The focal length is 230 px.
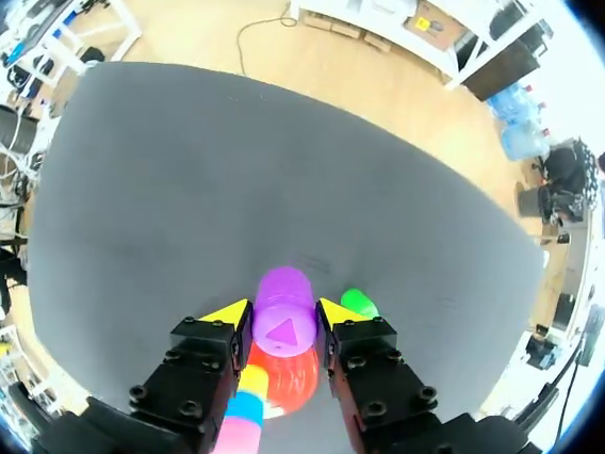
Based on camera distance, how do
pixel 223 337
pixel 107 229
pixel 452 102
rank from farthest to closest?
1. pixel 452 102
2. pixel 107 229
3. pixel 223 337

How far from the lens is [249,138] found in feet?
0.790

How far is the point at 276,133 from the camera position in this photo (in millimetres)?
244

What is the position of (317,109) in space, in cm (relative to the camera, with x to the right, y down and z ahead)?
(2.0, -14.3, 24.8)

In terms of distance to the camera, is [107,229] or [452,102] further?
[452,102]

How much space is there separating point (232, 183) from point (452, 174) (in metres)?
0.300

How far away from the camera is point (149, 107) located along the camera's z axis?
224mm

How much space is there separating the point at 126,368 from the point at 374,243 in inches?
16.79

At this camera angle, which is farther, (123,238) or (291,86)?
(291,86)

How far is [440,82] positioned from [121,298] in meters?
1.738

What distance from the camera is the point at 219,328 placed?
0.079m

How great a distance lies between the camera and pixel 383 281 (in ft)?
0.859

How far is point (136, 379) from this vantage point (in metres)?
0.227

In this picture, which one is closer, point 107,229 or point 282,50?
point 107,229

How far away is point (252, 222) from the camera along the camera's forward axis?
24.4 cm

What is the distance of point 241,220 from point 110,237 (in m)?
0.194

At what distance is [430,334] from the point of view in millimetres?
273

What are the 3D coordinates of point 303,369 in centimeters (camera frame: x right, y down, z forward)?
(0.3, 17.0, 23.0)

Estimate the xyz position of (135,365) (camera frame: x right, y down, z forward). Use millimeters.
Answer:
(-254, 219, 227)

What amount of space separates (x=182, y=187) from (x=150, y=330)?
20.1 centimetres

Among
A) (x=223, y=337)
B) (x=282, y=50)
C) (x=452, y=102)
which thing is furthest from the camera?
(x=452, y=102)

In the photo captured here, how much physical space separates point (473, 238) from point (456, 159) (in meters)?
1.080

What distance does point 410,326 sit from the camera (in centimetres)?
26.8
